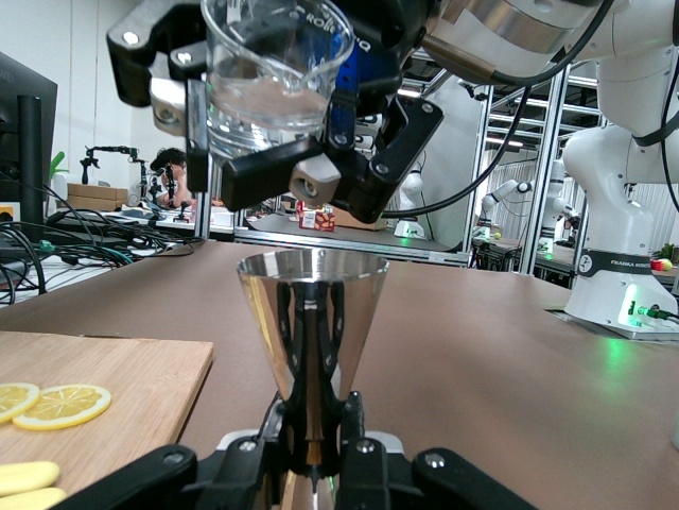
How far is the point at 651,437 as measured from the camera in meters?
0.39

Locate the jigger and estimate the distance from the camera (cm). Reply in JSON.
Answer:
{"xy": [312, 330], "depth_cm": 10.9}

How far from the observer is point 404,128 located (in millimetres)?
223

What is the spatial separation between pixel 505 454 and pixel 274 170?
0.30 metres

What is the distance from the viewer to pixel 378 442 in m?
0.12

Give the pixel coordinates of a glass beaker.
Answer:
[274,80]

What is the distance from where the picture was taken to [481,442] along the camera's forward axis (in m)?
0.34

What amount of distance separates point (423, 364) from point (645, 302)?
54.4 cm

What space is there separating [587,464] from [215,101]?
0.38 m

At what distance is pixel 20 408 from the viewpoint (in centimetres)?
27.5

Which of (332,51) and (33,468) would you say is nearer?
(332,51)

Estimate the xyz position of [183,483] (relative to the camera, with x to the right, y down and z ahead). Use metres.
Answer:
(-0.042, 0.058, 0.106)

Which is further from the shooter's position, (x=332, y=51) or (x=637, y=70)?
(x=637, y=70)

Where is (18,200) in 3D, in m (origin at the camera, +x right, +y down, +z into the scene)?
(-0.742, -0.135, 0.931)

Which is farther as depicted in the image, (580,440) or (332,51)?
(580,440)

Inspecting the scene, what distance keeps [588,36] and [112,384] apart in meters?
0.43

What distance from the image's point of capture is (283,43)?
0.17 m

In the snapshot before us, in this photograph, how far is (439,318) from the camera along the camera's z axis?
0.74 metres

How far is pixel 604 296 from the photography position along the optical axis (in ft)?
2.59
